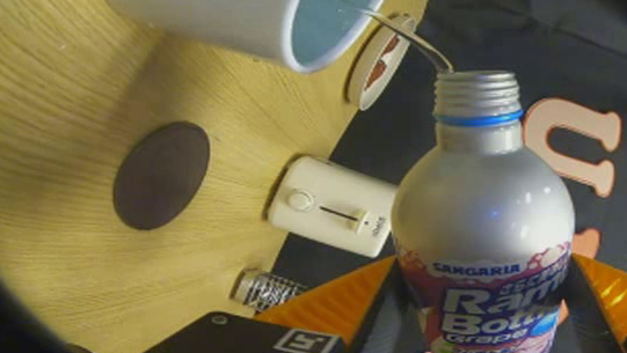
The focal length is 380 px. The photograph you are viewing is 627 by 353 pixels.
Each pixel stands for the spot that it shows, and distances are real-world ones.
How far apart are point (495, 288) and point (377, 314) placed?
3.7cm

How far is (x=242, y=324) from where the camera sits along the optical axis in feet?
0.33

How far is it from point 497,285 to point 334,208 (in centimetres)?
39.6

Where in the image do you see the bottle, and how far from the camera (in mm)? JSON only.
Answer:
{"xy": [483, 238], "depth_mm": 97}

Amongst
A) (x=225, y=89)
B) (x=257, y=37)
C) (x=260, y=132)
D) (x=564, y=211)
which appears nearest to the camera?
(x=257, y=37)

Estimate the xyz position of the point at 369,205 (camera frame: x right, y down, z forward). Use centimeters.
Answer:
(7.0, 4.2, 48.3)

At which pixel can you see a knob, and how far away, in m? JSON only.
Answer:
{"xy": [301, 199], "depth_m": 0.501}

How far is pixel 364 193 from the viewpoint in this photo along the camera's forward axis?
490 millimetres

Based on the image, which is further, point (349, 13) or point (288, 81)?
point (288, 81)

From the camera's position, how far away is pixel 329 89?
49.9 centimetres

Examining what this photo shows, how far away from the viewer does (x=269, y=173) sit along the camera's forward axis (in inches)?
18.63

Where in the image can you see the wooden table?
(59, 100)

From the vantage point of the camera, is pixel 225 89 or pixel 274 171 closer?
pixel 225 89

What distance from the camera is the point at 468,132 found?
10.1 centimetres

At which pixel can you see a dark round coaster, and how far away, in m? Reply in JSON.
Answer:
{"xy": [161, 175], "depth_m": 0.242}

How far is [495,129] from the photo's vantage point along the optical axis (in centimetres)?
9.7

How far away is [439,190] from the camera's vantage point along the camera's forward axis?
107mm

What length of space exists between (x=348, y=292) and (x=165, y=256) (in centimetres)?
23.6

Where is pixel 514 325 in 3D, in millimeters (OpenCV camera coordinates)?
(62, 62, 109)

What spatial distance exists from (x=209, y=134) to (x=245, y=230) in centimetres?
24.7

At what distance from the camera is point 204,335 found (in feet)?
0.31
